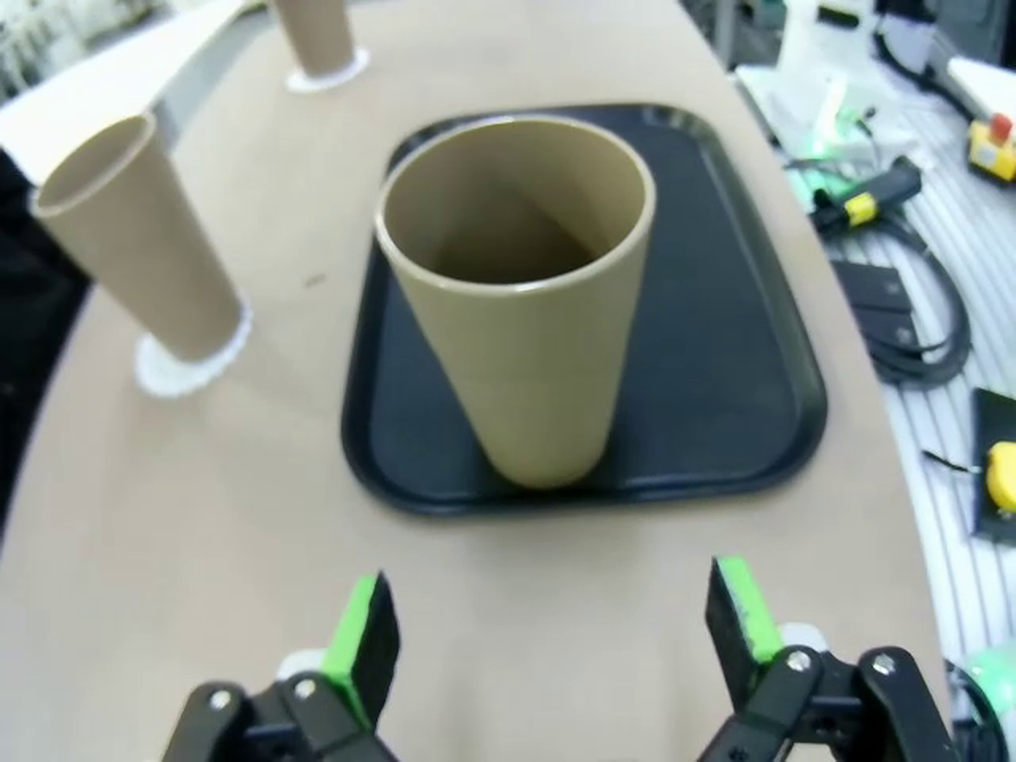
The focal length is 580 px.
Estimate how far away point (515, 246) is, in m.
0.232
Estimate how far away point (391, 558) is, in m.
0.275
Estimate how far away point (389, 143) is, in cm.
46.5
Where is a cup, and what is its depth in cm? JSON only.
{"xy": [518, 294], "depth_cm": 14.4}
